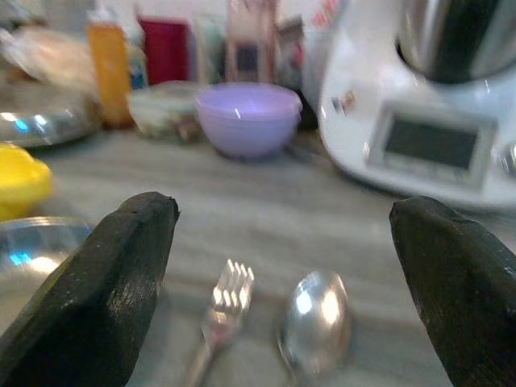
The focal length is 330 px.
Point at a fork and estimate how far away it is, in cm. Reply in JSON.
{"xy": [222, 310], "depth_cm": 21.5}
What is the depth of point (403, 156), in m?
0.366
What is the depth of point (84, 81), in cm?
50.6
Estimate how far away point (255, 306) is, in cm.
22.2
